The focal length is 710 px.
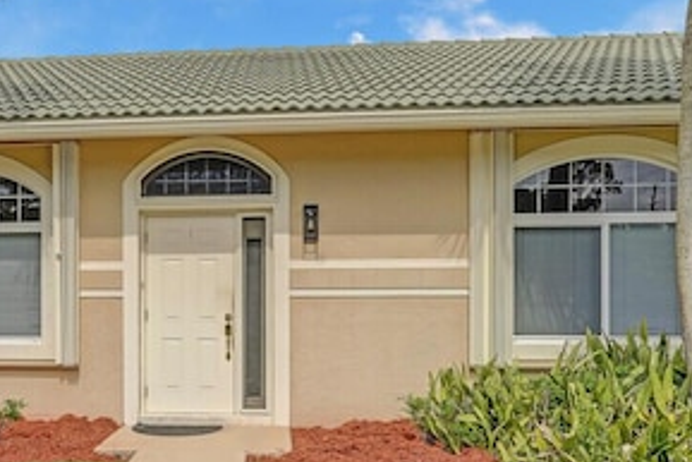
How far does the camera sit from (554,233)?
28.0ft

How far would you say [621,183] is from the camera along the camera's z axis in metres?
8.61

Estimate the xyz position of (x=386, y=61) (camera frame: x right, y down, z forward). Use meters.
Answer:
(0.51, -2.48, 11.37)

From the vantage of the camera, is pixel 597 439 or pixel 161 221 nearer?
pixel 597 439

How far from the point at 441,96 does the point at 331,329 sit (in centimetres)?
271

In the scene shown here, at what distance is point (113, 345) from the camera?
306 inches

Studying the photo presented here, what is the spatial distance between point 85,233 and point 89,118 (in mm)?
1318

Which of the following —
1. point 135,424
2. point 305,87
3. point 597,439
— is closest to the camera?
point 597,439

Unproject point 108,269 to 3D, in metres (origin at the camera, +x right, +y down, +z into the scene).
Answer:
(-2.73, 0.43, 7.85)

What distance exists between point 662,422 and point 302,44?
9419mm

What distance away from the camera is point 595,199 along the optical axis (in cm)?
858

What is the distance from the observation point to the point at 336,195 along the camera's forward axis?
325 inches

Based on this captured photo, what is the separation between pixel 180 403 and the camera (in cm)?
787

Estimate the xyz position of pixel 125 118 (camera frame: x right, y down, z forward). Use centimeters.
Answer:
(-238, -121, 754)

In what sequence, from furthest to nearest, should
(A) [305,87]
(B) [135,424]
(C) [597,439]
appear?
(A) [305,87], (B) [135,424], (C) [597,439]

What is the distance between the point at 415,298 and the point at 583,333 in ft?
6.14

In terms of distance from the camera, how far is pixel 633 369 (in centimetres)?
688

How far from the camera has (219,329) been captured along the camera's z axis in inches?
316

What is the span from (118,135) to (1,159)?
155 centimetres

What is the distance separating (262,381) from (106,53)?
7.77 m

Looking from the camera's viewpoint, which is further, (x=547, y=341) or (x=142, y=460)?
(x=547, y=341)

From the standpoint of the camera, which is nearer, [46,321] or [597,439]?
[597,439]

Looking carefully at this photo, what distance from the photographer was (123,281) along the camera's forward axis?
7833 millimetres
